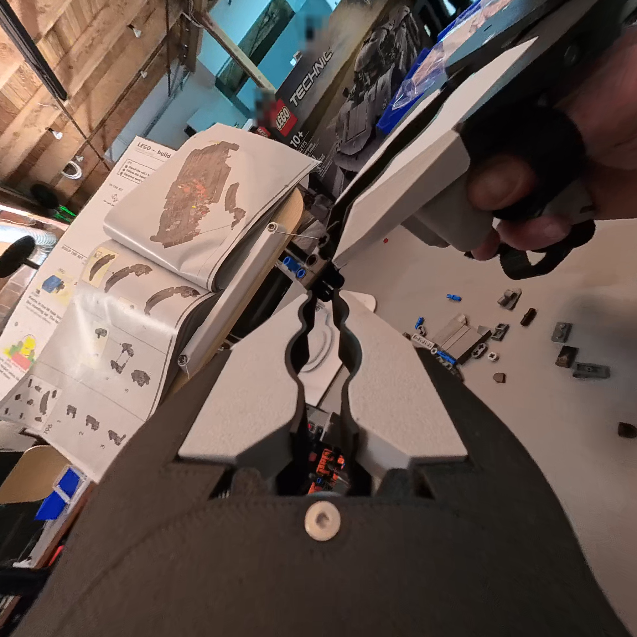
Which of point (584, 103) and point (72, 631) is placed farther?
point (584, 103)

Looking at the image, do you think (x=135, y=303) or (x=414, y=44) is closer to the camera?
(x=135, y=303)

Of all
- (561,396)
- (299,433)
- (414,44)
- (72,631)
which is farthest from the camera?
(414,44)

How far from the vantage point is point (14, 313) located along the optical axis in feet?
1.390

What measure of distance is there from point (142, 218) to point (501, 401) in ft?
1.492

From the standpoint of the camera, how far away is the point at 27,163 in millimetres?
4597

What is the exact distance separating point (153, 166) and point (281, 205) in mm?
221

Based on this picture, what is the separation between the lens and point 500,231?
6.57 inches

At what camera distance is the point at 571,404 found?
0.193 m

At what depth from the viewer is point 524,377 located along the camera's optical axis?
22.3 centimetres

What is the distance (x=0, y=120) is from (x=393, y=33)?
5772mm

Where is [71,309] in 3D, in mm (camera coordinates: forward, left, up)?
(388, 327, 12)

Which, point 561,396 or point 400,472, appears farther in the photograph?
point 561,396

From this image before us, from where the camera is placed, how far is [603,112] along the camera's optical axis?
0.105 meters

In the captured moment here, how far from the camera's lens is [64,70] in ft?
13.406

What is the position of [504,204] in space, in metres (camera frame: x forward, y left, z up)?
(0.117, -0.077, 0.047)

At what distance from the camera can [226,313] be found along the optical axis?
13.74 inches

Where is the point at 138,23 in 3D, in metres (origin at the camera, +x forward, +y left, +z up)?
(4.686, 2.855, 4.679)

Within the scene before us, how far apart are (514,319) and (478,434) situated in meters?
0.234

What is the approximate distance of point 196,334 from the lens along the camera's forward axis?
337 millimetres

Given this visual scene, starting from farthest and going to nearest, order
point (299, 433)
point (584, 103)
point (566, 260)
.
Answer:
point (566, 260)
point (584, 103)
point (299, 433)

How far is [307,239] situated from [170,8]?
689.8cm

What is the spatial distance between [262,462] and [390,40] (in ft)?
2.384
